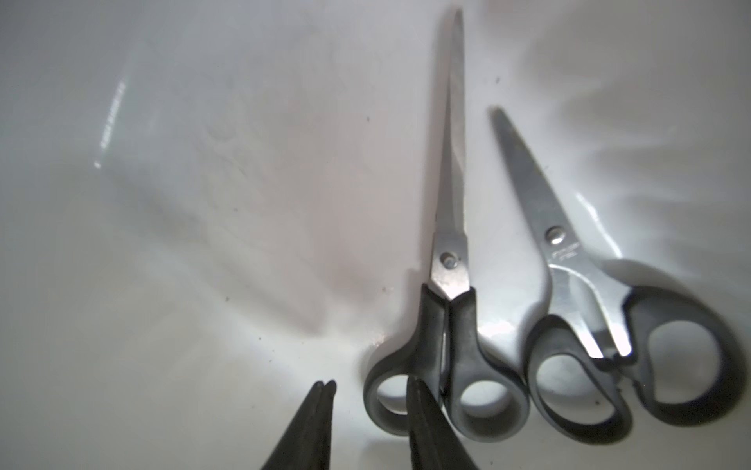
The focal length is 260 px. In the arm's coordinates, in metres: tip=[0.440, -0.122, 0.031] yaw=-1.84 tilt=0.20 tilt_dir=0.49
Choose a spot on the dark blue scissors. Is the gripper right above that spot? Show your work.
Dark blue scissors: at (637, 309)
Spot straight below the gripper: (376, 361)
Gap right in the image ≈ 0.083 m
Gap up in the image ≈ 0.032 m
Image right, in the arm's axes = (cos(yaw), sin(yaw)) = (cos(-1.84), sin(-1.84)) = (-0.266, -0.964)
Image up, in the arm's axes = (-sin(yaw), cos(yaw)) = (0.964, -0.266)
Move = gap right × image right + gap up × image up = 0.083 × (-0.266, -0.964) + 0.032 × (0.964, -0.266) = (0.009, -0.089) m
New position = tip + move = (0.440, -0.122) + (0.009, -0.089) = (0.449, -0.211) m
Length of the move = √(0.009² + (-0.089)²) = 0.089 m
Lined up (within 0.02 m)? 0.089 ≥ 0.02, so no
